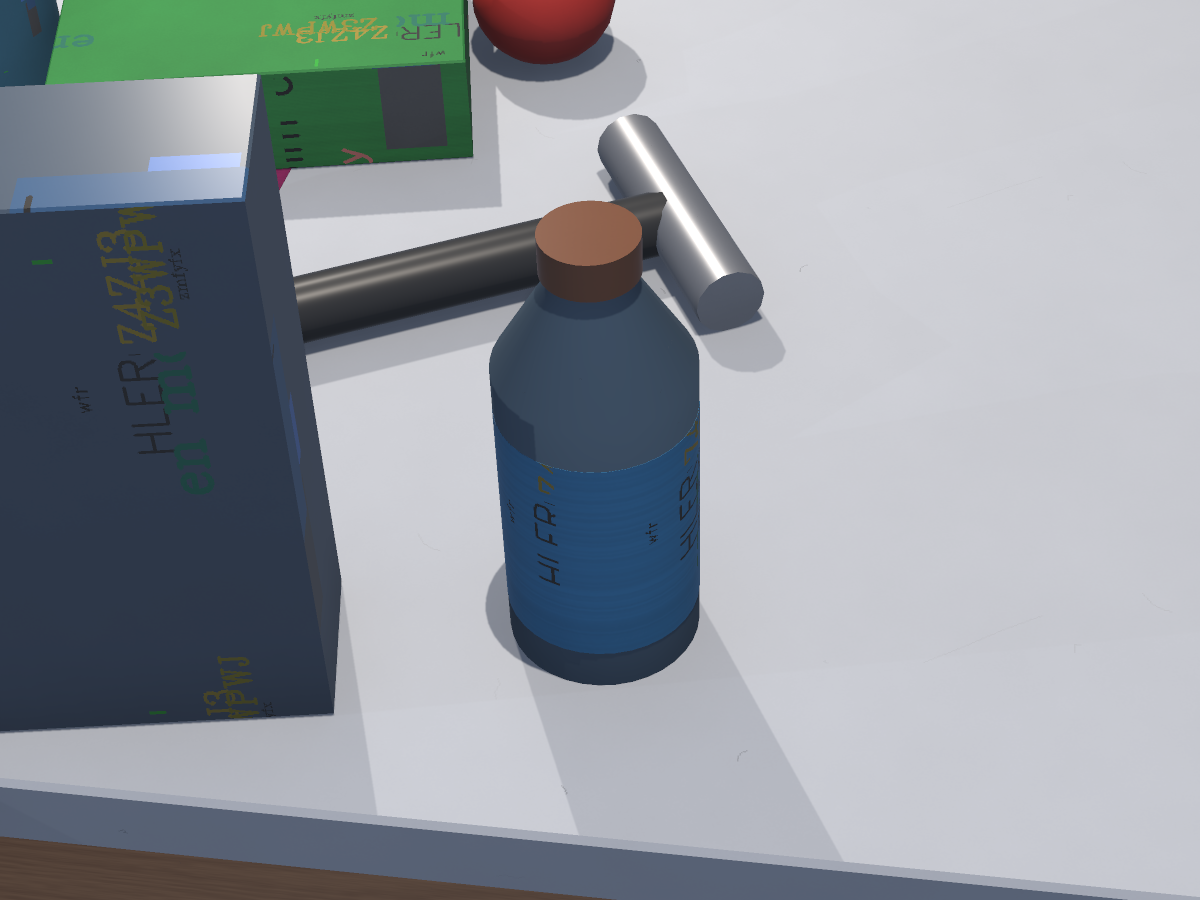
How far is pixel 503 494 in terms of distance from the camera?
2.199 ft

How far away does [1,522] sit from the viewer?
0.631 metres

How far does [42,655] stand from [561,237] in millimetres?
207

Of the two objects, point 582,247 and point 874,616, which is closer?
point 582,247

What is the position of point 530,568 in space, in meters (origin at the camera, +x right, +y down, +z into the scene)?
(-0.021, 0.036, 0.676)

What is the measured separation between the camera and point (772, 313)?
833 millimetres

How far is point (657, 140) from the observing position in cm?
87.4

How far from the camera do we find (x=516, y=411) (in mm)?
634

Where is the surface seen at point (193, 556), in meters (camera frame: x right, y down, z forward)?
(-0.119, 0.031, 0.644)

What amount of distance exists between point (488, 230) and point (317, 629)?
0.733 ft

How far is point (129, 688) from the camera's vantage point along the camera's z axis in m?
0.681

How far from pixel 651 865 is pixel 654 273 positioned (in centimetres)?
27.3

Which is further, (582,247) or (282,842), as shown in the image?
(282,842)

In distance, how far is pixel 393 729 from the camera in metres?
0.689

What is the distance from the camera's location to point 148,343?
1.930ft

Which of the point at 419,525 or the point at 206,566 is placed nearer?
the point at 206,566

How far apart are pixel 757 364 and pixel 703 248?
48 millimetres
